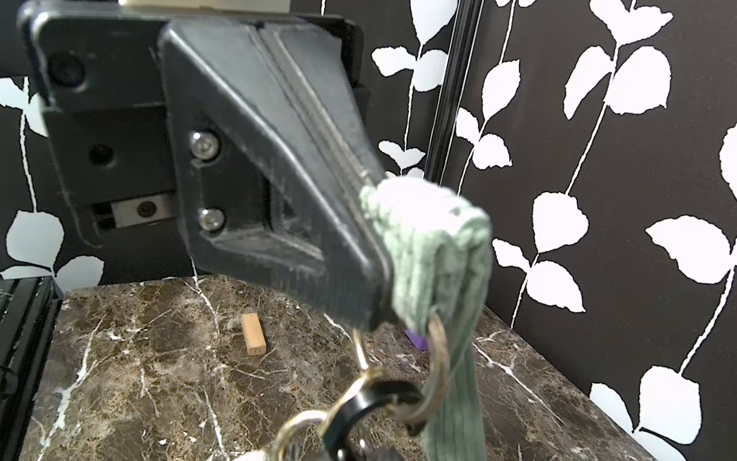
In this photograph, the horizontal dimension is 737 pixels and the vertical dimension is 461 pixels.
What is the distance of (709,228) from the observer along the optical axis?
459 millimetres

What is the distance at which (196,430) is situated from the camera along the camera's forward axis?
0.433 metres

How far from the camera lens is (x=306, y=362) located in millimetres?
552

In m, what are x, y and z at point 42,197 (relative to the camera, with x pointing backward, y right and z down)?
(-0.583, -0.504, -0.047)

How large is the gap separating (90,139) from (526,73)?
68.8 centimetres

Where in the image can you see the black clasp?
(364, 400)

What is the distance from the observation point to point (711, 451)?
0.467 m

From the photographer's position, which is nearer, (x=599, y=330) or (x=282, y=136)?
(x=282, y=136)

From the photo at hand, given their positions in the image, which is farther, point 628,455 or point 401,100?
point 401,100

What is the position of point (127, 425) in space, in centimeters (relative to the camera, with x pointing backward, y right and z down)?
(-42.4, -27.3, 20.5)

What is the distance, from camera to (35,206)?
584 mm

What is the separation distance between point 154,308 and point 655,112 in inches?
29.11

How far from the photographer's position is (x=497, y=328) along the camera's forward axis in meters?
0.699

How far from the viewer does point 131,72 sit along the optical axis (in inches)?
3.58

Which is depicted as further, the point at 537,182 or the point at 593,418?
the point at 537,182

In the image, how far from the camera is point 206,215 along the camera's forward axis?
0.100m

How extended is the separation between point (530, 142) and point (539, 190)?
0.075 metres

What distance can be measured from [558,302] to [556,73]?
0.331 m
